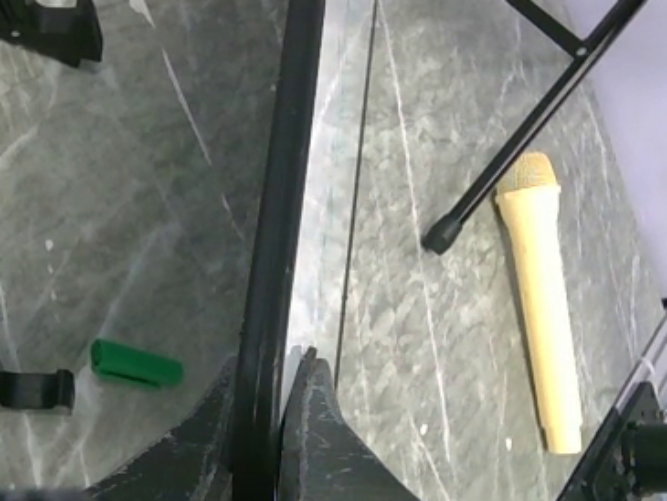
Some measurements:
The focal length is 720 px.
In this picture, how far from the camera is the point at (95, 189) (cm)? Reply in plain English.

From the viewpoint of this photo, the point at (95, 189) is 30.9 centimeters away.

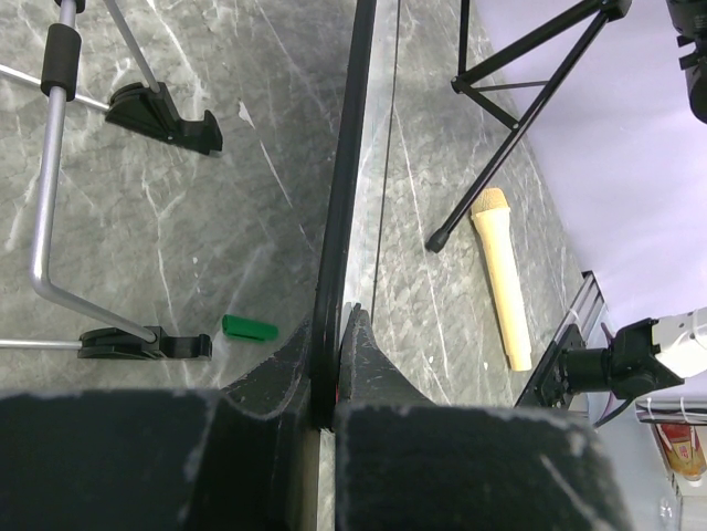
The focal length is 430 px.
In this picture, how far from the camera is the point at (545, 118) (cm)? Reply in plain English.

From the viewpoint of this photo, the point at (545, 118) is 80.3 centimeters away.

